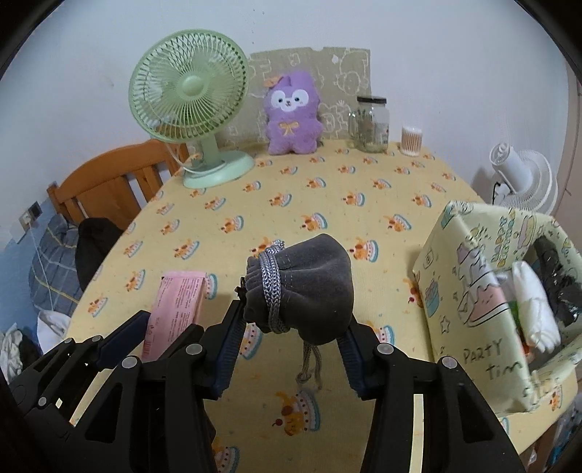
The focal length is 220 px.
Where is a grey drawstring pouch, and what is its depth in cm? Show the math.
Location: (300, 286)
Edges: (245, 307), (352, 311)
Size in pixels = √((352 - 245)² + (311 - 307)²) = 107 px
Real size ≈ 4.7 cm
Depth = focal length · real size / size in pixels = 220 · 4.7 / 107 = 9.7 cm
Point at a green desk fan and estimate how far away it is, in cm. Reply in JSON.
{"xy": [188, 84], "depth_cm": 25.4}
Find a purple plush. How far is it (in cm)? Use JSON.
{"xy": [294, 128], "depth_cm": 46.3}
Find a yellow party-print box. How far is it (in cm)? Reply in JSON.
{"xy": [473, 240], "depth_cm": 10.8}
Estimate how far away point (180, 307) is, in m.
0.135
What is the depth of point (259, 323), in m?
0.097
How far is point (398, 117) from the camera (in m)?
0.505
